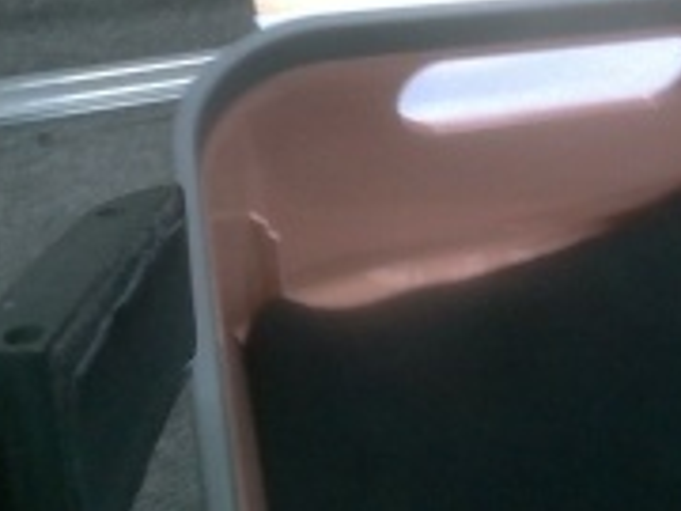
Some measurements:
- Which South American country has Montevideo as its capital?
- Uruguay
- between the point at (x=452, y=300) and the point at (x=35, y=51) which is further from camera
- the point at (x=35, y=51)
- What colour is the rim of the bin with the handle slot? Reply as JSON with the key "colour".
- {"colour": "grey"}
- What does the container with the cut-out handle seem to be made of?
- Plastic
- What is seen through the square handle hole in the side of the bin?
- The hole is a rounded, elongated slot, not square; only bright light shows through.
